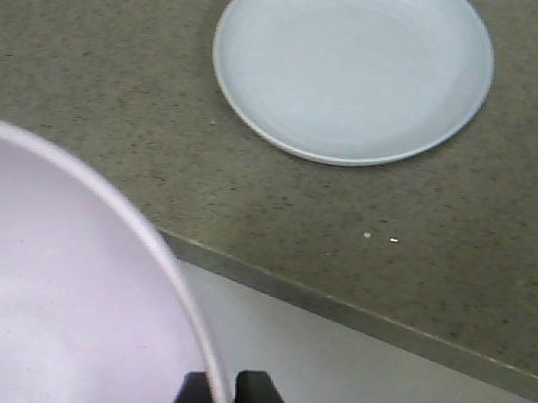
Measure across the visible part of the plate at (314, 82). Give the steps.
Physical size ~ 20.9 cm
Edge pixels: (218, 82), (490, 82)
Size in pixels = 490 - 218 = 272 px
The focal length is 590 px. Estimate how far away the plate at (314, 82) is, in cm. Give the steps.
Depth = focal length * physical size / size in pixels = 590 * 20.9 / 272 = 45.3 cm
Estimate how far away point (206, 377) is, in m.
0.11
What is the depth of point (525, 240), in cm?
41.8
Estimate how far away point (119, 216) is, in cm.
12.2
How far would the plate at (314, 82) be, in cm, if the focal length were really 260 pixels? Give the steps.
Depth = focal length * physical size / size in pixels = 260 * 20.9 / 272 = 20.0 cm
